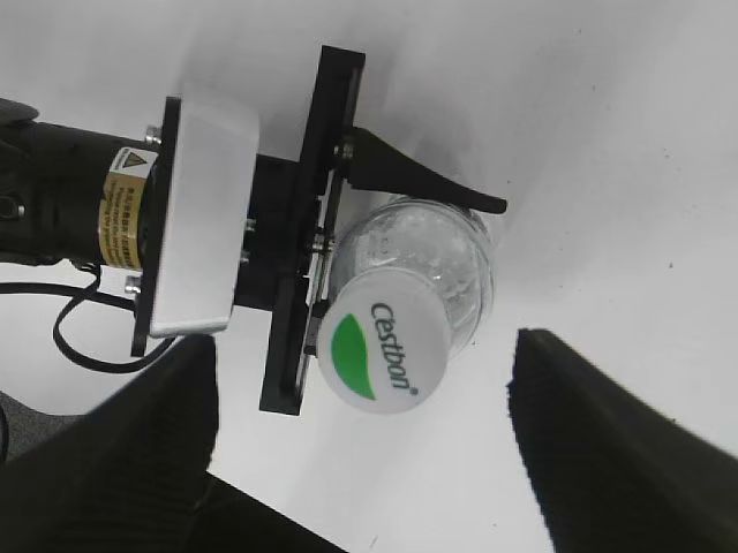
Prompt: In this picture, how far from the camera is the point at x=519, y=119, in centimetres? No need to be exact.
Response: I'd say 28 centimetres.

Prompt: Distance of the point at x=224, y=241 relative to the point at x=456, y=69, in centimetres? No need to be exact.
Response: roughly 18 centimetres

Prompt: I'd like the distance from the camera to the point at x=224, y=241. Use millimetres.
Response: Depth: 160 millimetres.

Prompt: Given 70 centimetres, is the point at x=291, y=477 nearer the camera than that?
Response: Yes

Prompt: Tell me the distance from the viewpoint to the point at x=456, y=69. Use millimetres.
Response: Approximately 287 millimetres.

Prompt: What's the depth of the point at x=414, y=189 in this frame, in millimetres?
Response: Approximately 229 millimetres.

